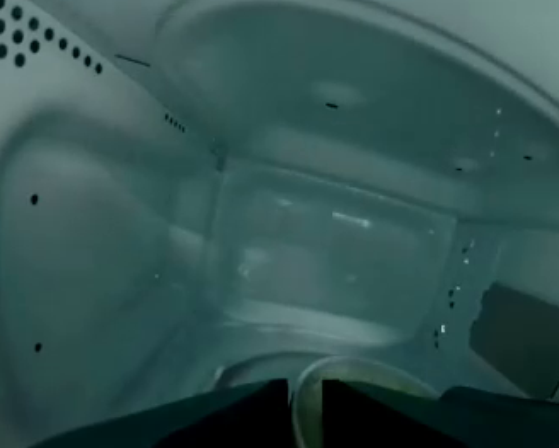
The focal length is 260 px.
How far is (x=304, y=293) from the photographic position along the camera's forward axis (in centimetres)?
28.7

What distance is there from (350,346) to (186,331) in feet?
0.575

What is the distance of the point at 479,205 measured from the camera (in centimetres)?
20.1

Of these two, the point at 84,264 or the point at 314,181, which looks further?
the point at 314,181

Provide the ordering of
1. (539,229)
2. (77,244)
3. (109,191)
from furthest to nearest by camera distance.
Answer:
(539,229) → (109,191) → (77,244)

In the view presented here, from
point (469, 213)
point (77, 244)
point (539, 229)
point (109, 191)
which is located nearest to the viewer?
point (77, 244)

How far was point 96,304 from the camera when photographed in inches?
4.99

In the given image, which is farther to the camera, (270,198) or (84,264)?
(270,198)

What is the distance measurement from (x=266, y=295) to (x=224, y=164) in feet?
0.497

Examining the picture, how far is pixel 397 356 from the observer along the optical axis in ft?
0.810

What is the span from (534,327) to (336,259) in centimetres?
20.3

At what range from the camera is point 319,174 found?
0.261 meters

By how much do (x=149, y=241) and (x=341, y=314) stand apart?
0.222 m

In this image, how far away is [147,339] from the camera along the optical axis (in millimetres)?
176

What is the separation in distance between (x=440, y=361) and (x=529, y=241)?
0.513 ft

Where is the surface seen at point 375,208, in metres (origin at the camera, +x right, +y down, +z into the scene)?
(0.106, -0.019, 0.275)

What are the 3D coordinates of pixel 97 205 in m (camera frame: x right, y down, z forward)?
(-0.093, -0.012, 0.121)

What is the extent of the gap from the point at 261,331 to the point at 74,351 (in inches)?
7.23

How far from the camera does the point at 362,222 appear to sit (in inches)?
10.96

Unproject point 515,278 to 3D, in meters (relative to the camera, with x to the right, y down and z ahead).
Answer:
(0.207, 0.043, 0.170)

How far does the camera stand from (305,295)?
28.7 cm

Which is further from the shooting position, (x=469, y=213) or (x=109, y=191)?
(x=469, y=213)

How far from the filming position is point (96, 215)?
121 millimetres
